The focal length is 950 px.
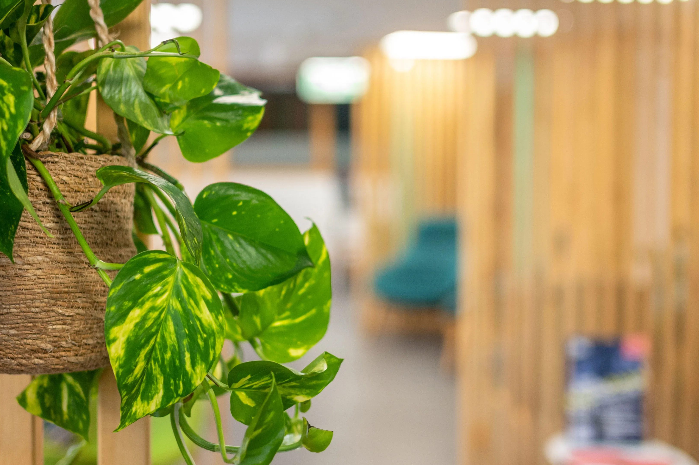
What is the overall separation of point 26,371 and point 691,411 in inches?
183

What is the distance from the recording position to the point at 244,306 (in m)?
1.16

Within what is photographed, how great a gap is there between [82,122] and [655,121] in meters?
4.32

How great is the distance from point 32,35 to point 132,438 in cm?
57

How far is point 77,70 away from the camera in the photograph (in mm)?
1009

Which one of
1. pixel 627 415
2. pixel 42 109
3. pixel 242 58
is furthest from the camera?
pixel 242 58

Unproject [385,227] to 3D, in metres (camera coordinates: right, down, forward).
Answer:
(0.36, -0.05, 9.35)

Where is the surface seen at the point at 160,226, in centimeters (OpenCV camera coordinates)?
(-24, -1, 119)

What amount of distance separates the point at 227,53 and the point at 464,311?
1.97 meters

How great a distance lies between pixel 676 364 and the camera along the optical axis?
16.5 ft

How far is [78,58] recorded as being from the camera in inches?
42.2

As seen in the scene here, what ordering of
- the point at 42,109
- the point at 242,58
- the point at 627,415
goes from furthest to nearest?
the point at 242,58
the point at 627,415
the point at 42,109

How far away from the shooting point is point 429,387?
7.29 m

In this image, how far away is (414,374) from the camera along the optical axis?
7.70 meters

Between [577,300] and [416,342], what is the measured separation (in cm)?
398

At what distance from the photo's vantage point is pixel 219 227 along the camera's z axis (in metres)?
1.03

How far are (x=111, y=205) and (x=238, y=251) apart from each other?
15 cm

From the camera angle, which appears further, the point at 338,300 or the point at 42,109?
the point at 338,300

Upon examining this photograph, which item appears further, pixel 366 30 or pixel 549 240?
pixel 366 30

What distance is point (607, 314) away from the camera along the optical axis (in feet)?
16.5

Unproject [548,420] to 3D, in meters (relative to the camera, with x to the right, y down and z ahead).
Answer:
(1.05, 0.99, 5.03)

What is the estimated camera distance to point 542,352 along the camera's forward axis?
198 inches

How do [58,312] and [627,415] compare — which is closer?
[58,312]
